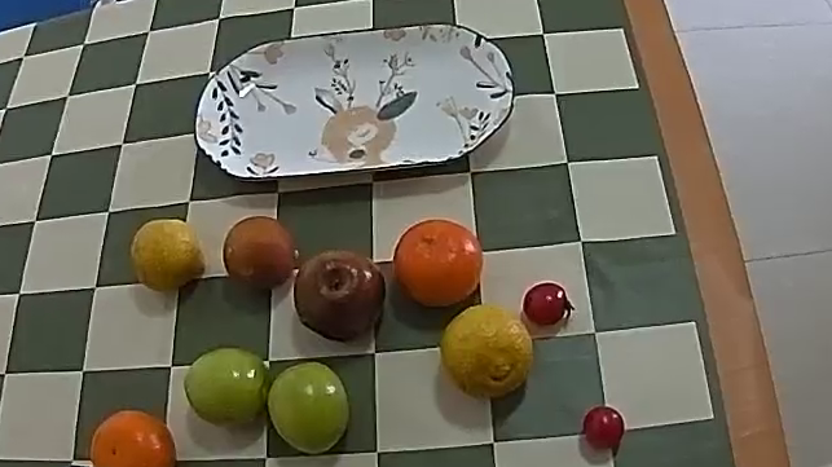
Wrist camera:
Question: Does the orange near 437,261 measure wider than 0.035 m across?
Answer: yes

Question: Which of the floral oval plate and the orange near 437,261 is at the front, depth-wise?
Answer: orange

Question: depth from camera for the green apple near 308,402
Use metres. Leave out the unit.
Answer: 0.497

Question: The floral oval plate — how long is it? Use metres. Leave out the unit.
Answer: 0.268

